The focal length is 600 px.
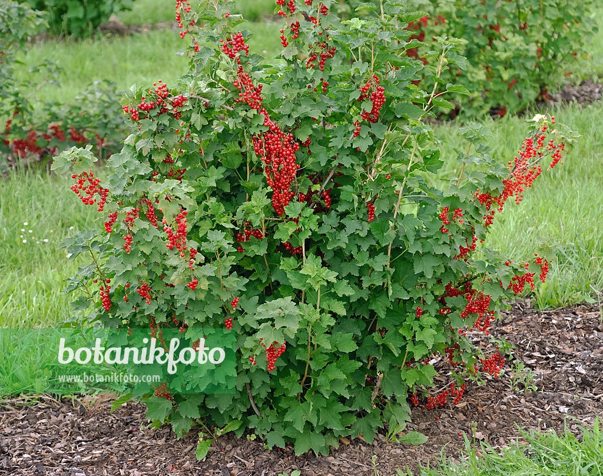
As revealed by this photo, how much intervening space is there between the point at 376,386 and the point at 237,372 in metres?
0.64

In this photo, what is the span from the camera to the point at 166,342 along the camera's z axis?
249 centimetres

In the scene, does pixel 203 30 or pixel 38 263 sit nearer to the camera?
pixel 203 30

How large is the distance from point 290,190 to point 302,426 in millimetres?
951

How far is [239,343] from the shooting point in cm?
239

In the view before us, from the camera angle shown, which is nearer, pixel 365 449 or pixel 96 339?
pixel 365 449

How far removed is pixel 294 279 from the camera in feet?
7.56

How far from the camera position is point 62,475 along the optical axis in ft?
8.29

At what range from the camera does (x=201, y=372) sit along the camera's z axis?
7.69 feet

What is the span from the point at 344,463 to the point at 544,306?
183 centimetres

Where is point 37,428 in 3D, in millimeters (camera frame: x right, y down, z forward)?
(-1264, 913, 2852)

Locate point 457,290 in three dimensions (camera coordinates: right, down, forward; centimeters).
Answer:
(70, 23, 266)

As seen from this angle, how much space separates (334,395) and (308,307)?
50 centimetres

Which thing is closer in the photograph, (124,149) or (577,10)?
(124,149)

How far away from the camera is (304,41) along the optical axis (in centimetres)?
228

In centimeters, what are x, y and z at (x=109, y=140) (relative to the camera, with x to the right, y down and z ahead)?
(-185, -94, 573)

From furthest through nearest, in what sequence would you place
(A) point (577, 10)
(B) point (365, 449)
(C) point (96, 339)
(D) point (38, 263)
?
(A) point (577, 10) → (D) point (38, 263) → (C) point (96, 339) → (B) point (365, 449)

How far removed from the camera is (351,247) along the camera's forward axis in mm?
2402

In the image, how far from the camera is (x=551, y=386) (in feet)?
10.0

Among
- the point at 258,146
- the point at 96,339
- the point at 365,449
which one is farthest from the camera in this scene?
the point at 96,339

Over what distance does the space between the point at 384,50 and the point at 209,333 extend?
1.29 m

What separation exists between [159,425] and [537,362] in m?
2.02

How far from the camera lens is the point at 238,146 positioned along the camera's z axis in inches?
96.3
